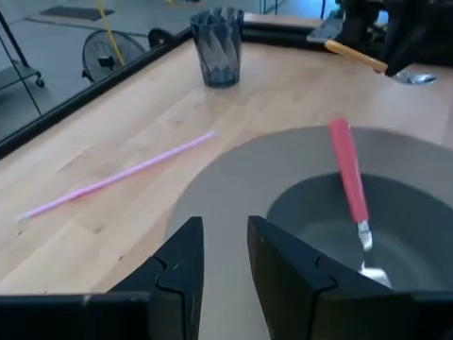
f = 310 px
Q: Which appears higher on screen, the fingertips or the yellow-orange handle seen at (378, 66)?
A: The yellow-orange handle seen at (378, 66)
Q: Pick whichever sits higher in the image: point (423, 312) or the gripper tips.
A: The gripper tips
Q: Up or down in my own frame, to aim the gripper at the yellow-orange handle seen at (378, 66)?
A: up
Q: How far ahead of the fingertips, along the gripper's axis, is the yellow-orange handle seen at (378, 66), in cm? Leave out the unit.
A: 27.4
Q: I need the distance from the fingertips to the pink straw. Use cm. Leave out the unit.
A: 33.7
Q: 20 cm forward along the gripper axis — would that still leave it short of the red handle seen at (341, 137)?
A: Nope
